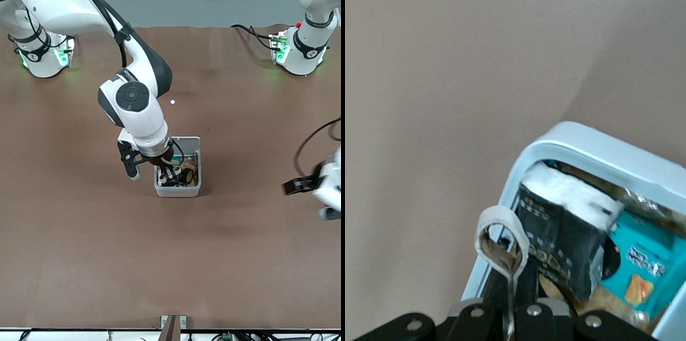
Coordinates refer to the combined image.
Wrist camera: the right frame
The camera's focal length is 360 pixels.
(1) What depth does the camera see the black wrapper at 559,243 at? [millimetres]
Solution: 183mm.
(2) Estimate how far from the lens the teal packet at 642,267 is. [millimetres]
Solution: 217mm.
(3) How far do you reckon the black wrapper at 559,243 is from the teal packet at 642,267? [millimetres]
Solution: 68mm.
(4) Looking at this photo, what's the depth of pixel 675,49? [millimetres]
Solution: 266mm.
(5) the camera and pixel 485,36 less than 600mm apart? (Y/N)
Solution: Y.
